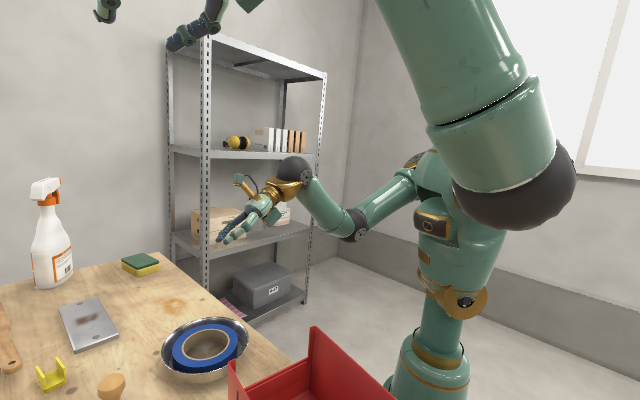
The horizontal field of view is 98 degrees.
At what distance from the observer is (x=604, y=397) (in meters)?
1.66

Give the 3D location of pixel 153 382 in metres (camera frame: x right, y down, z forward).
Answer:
(-0.281, 0.308, 0.473)

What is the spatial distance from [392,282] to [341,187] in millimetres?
1147

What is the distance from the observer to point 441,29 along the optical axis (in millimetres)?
161

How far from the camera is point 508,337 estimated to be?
2.13m

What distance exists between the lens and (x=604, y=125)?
70.78 inches

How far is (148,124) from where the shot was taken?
162.0 cm

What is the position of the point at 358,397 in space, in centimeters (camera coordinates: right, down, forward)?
(5.3, 27.4, 38.9)

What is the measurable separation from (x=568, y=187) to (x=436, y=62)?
0.13 m

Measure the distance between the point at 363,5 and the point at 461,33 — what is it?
10.770 ft

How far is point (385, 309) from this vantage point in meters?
2.35

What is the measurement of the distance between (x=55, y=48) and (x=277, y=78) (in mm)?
1296

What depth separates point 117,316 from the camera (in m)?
0.63

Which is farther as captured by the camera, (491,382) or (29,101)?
(491,382)

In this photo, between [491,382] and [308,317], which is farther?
[308,317]

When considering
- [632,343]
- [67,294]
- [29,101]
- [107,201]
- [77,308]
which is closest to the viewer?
[77,308]

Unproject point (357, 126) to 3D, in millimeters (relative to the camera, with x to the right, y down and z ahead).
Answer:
(403, -790, 3013)

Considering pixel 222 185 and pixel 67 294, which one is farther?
pixel 222 185

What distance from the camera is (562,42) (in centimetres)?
189.0

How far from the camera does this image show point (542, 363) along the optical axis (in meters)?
1.89

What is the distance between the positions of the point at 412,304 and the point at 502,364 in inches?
29.52

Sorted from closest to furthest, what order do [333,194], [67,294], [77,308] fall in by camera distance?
[77,308], [67,294], [333,194]

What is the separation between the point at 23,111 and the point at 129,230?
731mm
